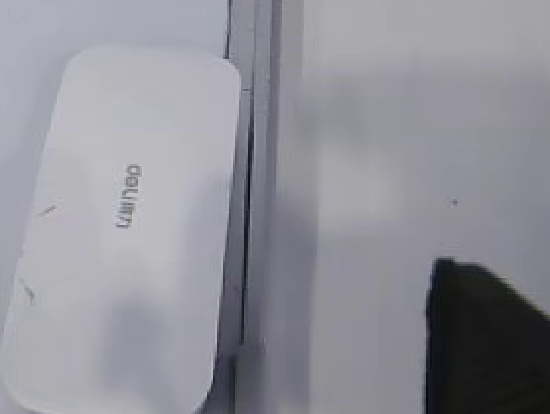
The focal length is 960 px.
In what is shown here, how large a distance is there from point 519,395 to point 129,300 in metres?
0.199

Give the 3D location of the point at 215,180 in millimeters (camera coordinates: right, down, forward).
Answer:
(-19, -8, 307)

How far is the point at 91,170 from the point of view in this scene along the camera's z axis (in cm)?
30.7

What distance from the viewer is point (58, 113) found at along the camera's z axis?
0.323m

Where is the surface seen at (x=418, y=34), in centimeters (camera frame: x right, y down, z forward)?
(5.8, -7.0, 39.6)

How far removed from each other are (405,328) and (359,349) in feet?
0.058

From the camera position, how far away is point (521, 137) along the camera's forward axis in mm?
376

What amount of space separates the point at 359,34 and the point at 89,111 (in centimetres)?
12.6

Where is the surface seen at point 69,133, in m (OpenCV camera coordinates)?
(-0.068, -0.024, 0.316)

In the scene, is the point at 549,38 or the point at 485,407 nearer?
the point at 485,407

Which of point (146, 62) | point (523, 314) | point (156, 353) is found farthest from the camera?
point (146, 62)

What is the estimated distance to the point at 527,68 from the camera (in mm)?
392

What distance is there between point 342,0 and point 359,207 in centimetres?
9.7

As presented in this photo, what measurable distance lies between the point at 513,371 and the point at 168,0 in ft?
1.022

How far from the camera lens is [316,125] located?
371mm

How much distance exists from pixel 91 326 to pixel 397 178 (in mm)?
136

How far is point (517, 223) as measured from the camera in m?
0.358

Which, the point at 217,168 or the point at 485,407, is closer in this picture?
the point at 485,407

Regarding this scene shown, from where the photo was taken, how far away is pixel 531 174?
369mm

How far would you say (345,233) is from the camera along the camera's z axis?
350mm

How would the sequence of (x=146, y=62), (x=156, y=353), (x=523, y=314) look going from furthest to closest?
1. (x=146, y=62)
2. (x=156, y=353)
3. (x=523, y=314)

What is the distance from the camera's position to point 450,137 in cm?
37.4

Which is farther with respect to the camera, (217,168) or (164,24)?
(164,24)
